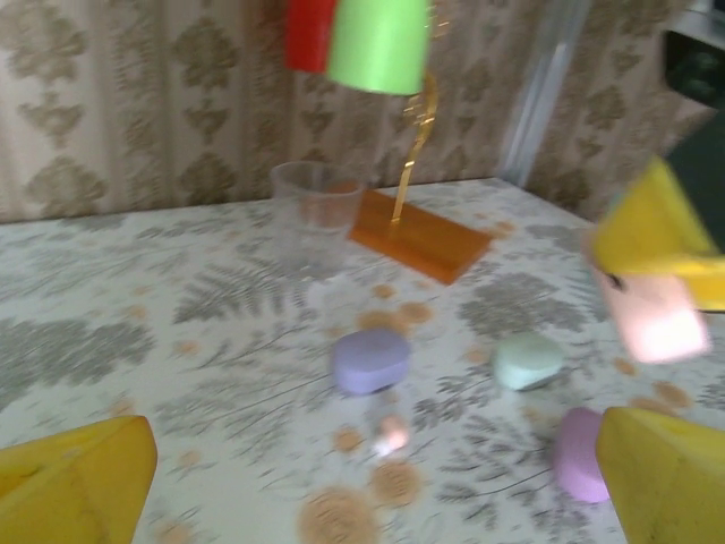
Question: Is the lilac case at pixel [370, 360] out past 200 mm from the camera?
a) No
b) Yes
Answer: b

Question: Is the mint case at pixel [528, 360] out past 700 mm from the camera?
a) No
b) Yes
Answer: a

Question: Is the pink-purple case at pixel [580, 452] out past 600 mm from the camera?
a) No
b) Yes
Answer: a

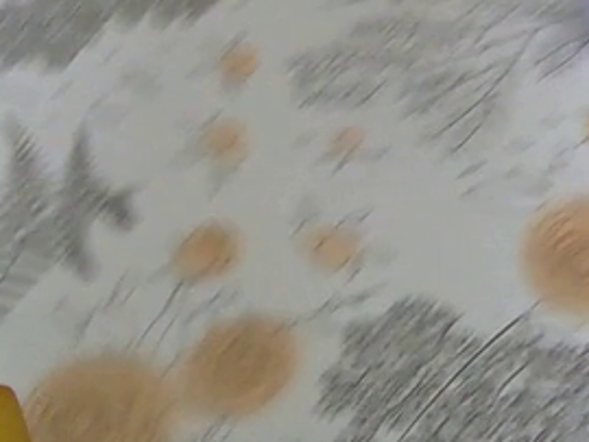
Question: Is the spot at [149, 173] out past 500 mm from the camera?
a) Yes
b) No
Answer: b

Question: Is the spot at [310, 410] out past 130 mm from the camera?
a) Yes
b) No
Answer: a

Question: Is the spot at [116, 88] out past 100 mm from the camera?
a) No
b) Yes
Answer: b

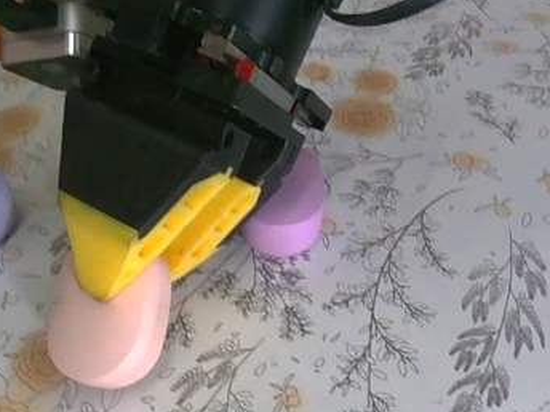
Question: Is the purple case at pixel [288, 206] out past 500 mm from the camera?
a) No
b) Yes
Answer: a

Question: Is the pink case at pixel [109, 324] out past 100 mm from the camera?
a) No
b) Yes
Answer: b

Question: Is the spot at [507, 72] out past 800 mm from the camera?
a) Yes
b) No
Answer: b

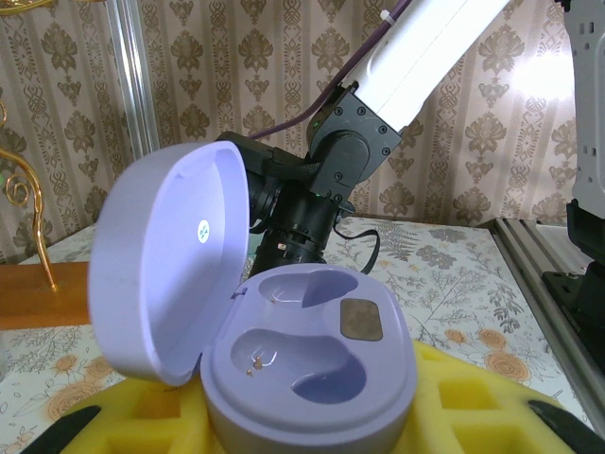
Question: Is the spot at [224, 265] out past 200 mm from the camera?
a) No
b) Yes
Answer: a

Question: Is the charging case at pixel [312, 369] out past 36 mm from the camera?
a) No
b) Yes
Answer: b

Question: Is the spot at [149, 372] out past 30 mm from the camera?
a) No
b) Yes
Answer: b

